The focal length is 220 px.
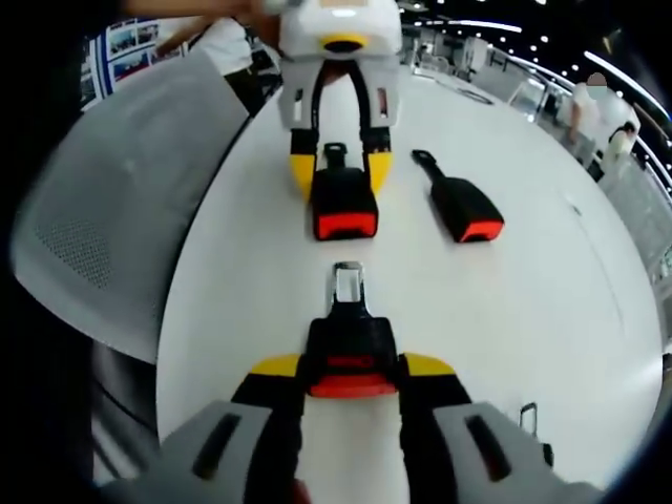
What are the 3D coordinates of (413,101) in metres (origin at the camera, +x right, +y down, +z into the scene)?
(0.173, -0.387, 0.431)

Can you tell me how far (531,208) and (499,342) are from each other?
0.709 feet

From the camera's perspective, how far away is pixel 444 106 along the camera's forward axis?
440mm

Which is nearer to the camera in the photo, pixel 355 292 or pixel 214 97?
pixel 355 292

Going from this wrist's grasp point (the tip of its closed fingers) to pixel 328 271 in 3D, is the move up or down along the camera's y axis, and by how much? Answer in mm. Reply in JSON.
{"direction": "up", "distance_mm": 52}

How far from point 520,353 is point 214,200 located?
1.059ft

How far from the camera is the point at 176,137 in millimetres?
180

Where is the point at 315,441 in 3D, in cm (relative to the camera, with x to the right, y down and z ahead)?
(-1.6, 10.8, 9.7)

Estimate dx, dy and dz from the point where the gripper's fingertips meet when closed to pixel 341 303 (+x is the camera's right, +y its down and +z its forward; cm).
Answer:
(-0.5, -3.2, 1.4)

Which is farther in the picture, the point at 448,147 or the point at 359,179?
the point at 448,147

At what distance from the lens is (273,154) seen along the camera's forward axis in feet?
0.835

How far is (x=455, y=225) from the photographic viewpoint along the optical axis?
6.83 inches

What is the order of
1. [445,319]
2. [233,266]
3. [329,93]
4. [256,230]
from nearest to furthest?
[445,319] → [233,266] → [256,230] → [329,93]

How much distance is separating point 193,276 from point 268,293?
7.2 cm

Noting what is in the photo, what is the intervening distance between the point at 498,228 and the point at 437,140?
8.33 inches

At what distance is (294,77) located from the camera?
0.124m

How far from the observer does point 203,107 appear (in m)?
0.219

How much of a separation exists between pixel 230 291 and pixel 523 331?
237mm

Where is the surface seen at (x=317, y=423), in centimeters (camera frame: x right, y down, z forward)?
(-1.5, 9.8, 10.4)

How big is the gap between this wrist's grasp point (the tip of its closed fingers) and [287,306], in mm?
55

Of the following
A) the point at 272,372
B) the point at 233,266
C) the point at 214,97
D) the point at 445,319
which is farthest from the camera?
the point at 214,97

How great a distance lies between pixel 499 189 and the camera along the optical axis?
0.770 feet

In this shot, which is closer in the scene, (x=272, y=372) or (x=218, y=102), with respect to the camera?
(x=272, y=372)

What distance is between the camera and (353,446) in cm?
9.5

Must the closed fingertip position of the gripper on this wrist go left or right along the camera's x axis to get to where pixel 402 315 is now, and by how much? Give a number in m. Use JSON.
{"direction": "right", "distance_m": 0.036}

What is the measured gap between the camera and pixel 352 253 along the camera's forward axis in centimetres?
17.1

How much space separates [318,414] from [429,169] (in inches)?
10.27
